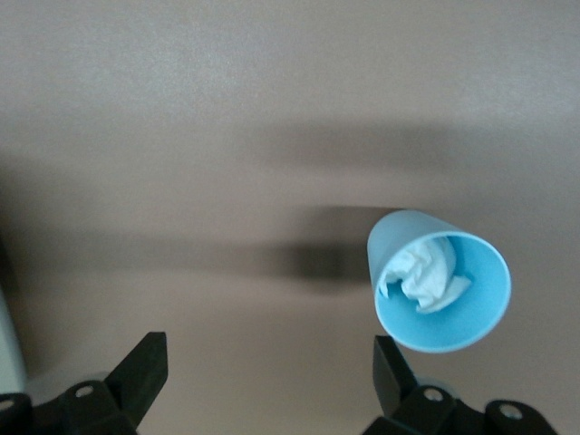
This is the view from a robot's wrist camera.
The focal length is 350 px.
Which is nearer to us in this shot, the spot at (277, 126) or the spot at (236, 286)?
The spot at (277, 126).

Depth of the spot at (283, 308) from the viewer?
About 29.9 centimeters from the camera.

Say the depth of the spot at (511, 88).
Maybe 24.5 centimeters.

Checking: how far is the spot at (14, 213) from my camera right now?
27.2 centimeters from the camera.

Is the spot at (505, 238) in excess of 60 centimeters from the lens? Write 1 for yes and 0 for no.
0

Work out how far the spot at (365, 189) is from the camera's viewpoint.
That's 26.8 centimeters.

